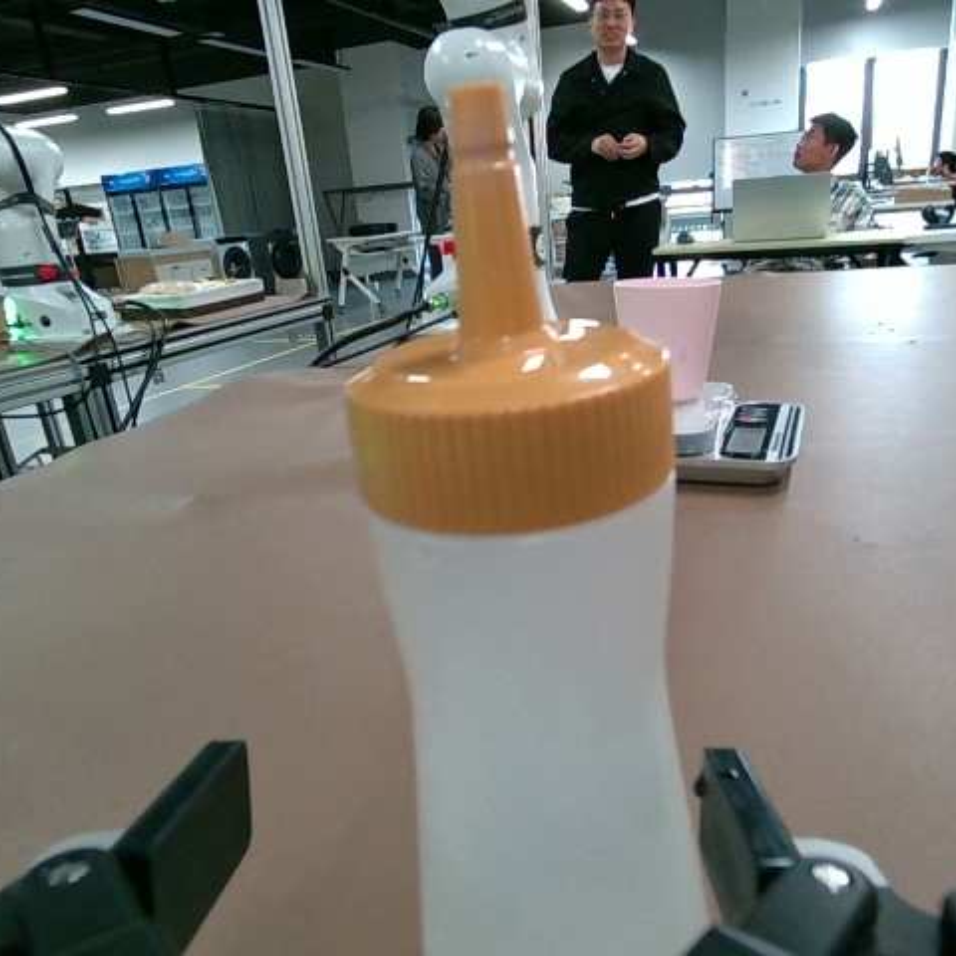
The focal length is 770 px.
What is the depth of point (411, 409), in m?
0.11
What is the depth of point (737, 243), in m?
2.60
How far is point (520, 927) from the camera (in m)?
0.14
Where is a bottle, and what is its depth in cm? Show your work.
Position in the image: (532, 680)
Edge pixels: (372, 532), (674, 509)
Size in pixels = sqrt((674 - 372)^2 + (532 - 509)^2) = 303 px
Physical size ≈ 4.8 cm
Distance = focal length * physical size / size in pixels = 770 * 4.8 / 303 = 12.2 cm
